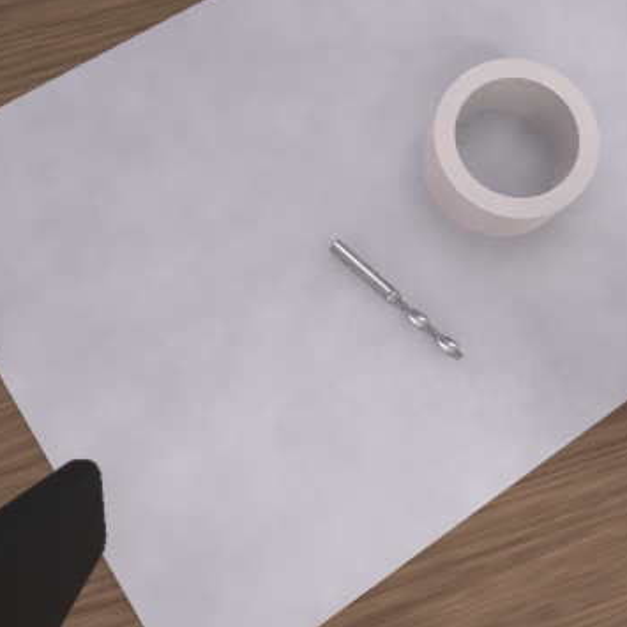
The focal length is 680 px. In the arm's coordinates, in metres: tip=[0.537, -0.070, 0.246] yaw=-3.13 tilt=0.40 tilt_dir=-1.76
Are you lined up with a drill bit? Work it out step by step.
Drill bit: pixel (392, 297)
Where the gripper would land: (341, 424)
Gap right in the image ≈ 0.030 m
Gap up in the image ≈ 0.077 m
Image right, in the arm's axes = (cos(yaw), sin(yaw)) = (cos(-3.13), sin(-3.13)) = (-1.000, -0.012)
Image up, in the arm's axes = (-sin(yaw), cos(yaw)) = (0.012, -1.000)
Move = gap right × image right + gap up × image up = 0.030 × (-1.000, -0.012) + 0.077 × (0.012, -1.000) = (-0.029, -0.077) m
Goal = tip + move = (0.537, -0.070) + (-0.029, -0.077) = (0.508, -0.147) m
Distance to move = √((-0.029)² + (-0.077)²) = 0.082 m
Lined up (within 0.02 m)? 0.082 ≥ 0.02, so no
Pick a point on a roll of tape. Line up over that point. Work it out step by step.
Roll of tape: pixel (539, 108)
Where the gripper would land: (341, 424)
Gap right in the image ≈ 0.123 m
Gap up in the image ≈ 0.200 m
Image right, in the arm's axes = (cos(yaw), sin(yaw)) = (cos(-3.13), sin(-3.13)) = (-1.000, -0.012)
Image up, in the arm's axes = (-sin(yaw), cos(yaw)) = (0.012, -1.000)
Move = gap right × image right + gap up × image up = 0.123 × (-1.000, -0.012) + 0.200 × (0.012, -1.000) = (-0.121, -0.201) m
Goal = tip + move = (0.537, -0.070) + (-0.121, -0.201) = (0.416, -0.271) m
Distance to move = √((-0.121)² + (-0.201)²) = 0.235 m
Lined up to begin with (within 0.02 m)? 0.235 ≥ 0.02, so no
